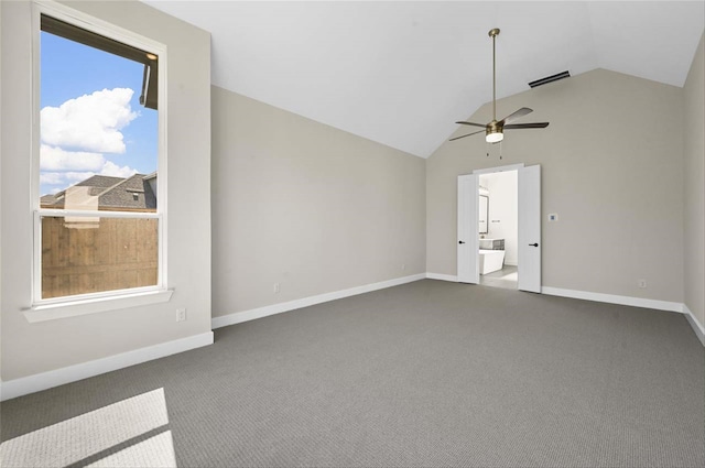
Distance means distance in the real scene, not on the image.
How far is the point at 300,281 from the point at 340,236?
1.09 metres

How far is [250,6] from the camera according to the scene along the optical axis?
294 cm

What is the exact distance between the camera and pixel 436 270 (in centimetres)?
698

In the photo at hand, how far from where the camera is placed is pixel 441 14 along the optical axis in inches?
143

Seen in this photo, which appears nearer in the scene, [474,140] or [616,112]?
[616,112]

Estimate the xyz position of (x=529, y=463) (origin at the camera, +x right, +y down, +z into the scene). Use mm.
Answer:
(894, 1159, 1505)

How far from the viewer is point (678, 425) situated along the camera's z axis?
1.79 metres

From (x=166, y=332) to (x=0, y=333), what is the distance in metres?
1.05

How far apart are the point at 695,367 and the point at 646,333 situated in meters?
1.00

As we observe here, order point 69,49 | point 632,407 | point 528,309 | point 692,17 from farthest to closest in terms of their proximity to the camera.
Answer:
point 528,309 → point 692,17 → point 69,49 → point 632,407

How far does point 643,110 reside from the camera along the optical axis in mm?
4570

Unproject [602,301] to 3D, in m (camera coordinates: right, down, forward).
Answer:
(4.14, 1.11, 4.94)

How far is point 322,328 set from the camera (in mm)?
3594

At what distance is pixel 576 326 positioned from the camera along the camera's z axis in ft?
12.1

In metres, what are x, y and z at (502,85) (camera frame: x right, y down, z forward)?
(2.75, -2.72, 5.45)

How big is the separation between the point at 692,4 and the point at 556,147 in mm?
2603

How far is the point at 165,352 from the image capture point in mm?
2787

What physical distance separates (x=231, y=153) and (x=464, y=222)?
485 centimetres

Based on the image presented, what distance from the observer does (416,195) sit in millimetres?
6844

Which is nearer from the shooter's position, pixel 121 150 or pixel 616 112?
pixel 121 150

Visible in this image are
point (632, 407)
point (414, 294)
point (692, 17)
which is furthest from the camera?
point (414, 294)

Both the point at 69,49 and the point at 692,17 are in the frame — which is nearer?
the point at 69,49

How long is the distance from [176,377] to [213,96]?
9.93 feet
